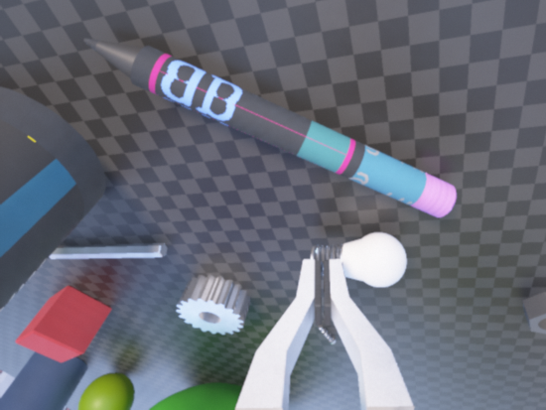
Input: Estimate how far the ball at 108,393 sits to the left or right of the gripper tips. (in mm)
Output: About 178mm left, I think.
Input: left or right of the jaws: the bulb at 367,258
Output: right
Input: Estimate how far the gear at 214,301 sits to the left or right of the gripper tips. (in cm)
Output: Close to 5.6cm left.
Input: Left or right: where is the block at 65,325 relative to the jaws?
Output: Should be left.
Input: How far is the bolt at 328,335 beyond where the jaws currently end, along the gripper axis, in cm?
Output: Approx. 2.6cm.
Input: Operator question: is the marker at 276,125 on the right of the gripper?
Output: no
